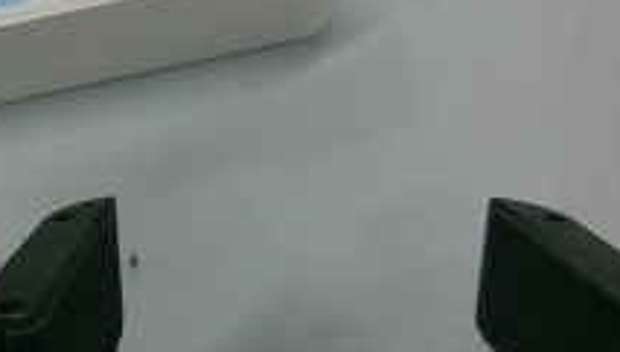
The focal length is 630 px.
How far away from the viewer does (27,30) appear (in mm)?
145

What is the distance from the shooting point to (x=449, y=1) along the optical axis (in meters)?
0.191

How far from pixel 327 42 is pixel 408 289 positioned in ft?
0.249

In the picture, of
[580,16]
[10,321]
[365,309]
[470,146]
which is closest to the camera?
[10,321]

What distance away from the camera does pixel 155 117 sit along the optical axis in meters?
0.170

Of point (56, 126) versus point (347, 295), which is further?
point (56, 126)

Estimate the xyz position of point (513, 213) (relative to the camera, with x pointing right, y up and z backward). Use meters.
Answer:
(0.029, -0.006, -0.094)

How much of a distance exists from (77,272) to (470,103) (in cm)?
12.3

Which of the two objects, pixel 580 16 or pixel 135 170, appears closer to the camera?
pixel 135 170

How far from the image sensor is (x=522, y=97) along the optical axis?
0.174 m

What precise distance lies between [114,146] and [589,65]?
13.0 centimetres

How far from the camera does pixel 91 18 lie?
147 millimetres

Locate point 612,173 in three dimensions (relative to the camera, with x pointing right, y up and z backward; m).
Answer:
(0.074, 0.001, -0.163)

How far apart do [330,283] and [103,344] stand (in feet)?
0.226

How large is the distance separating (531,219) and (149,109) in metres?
0.112

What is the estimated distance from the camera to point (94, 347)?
3.27 inches

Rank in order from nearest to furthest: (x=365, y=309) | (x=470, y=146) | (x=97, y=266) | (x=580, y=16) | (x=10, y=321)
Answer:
(x=10, y=321) < (x=97, y=266) < (x=365, y=309) < (x=470, y=146) < (x=580, y=16)

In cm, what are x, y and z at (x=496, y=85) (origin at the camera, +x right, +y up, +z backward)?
(4.9, 2.4, -17.6)

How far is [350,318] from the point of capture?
14.3cm

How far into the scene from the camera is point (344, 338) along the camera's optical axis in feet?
0.462

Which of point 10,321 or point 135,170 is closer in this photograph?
point 10,321

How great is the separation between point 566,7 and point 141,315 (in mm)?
146

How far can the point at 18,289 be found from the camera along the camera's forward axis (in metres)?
0.071
